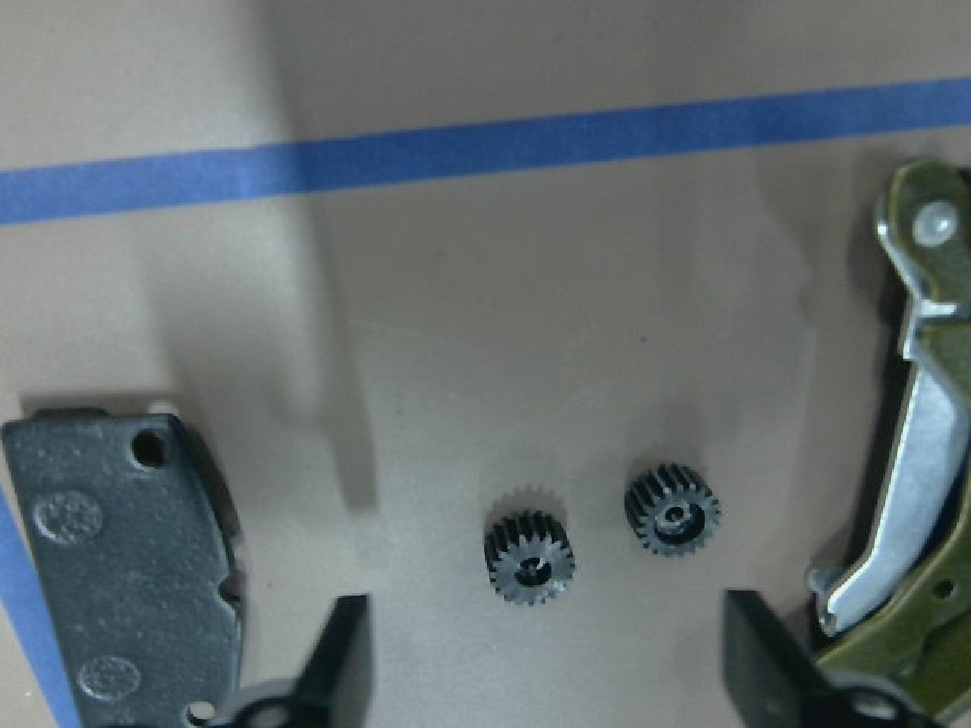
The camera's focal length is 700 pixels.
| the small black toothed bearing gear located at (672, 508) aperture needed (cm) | 2 |
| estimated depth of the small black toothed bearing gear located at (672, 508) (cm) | 17 |
